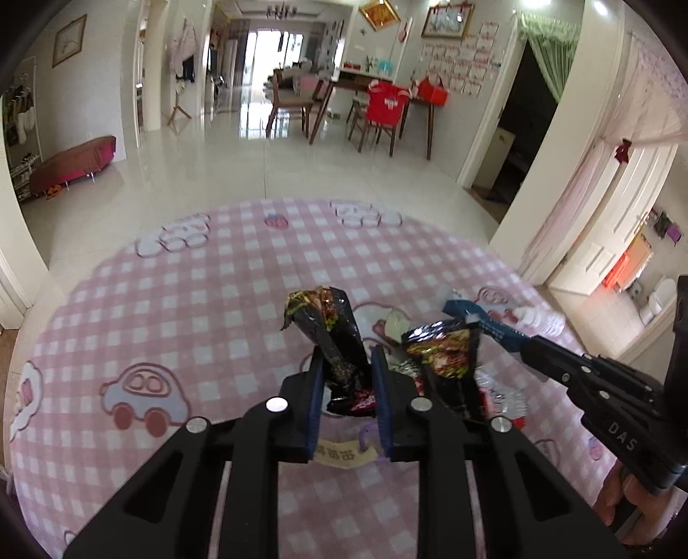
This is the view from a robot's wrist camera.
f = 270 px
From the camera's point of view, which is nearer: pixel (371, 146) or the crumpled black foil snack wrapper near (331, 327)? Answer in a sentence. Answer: The crumpled black foil snack wrapper near (331, 327) is closest.
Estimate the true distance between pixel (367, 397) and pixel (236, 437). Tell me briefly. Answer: approx 63 millimeters
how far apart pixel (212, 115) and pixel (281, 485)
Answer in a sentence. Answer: They're about 4211 millimeters apart.
